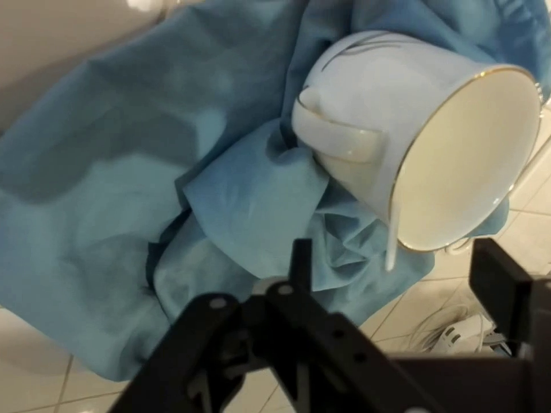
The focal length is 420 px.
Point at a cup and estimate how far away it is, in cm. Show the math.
Position in the image: (385, 80)
Opposite edges: (386, 223), (435, 46)
Size in pixels = √((435 - 386)² + (223 - 46)²) = 184 px
True size ≈ 7.9 cm
Depth = focal length × true size / size in pixels = 420 × 7.9 / 184 = 18.0 cm
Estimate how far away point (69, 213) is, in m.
0.19
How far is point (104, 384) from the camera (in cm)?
33.8
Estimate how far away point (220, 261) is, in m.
0.28
